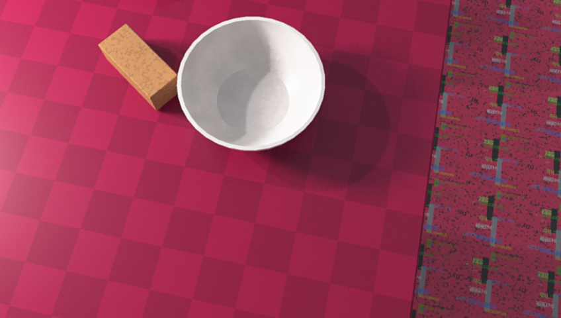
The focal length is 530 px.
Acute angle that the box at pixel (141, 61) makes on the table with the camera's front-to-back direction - 45°
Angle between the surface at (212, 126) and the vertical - 39°
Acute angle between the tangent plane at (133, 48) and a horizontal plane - 0°
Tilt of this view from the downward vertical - 19°
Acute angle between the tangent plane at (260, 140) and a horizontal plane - 45°
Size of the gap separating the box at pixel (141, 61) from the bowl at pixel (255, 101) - 0.9 cm
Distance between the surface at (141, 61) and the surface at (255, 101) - 10.4 cm
